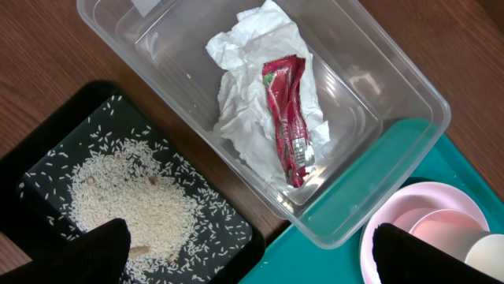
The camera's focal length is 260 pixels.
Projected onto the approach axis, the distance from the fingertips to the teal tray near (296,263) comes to 0.16 m.
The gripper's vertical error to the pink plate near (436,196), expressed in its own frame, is 0.14 m down.
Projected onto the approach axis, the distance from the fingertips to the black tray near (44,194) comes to 0.17 m.
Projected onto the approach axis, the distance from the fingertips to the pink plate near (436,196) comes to 0.21 m.
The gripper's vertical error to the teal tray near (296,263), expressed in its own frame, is 0.21 m down.
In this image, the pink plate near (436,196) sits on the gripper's right.
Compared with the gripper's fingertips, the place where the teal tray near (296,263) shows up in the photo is lower.
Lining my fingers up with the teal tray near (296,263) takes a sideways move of 0.06 m right.
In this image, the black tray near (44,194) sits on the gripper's left.
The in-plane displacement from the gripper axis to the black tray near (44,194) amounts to 0.24 m left and 0.11 m down.
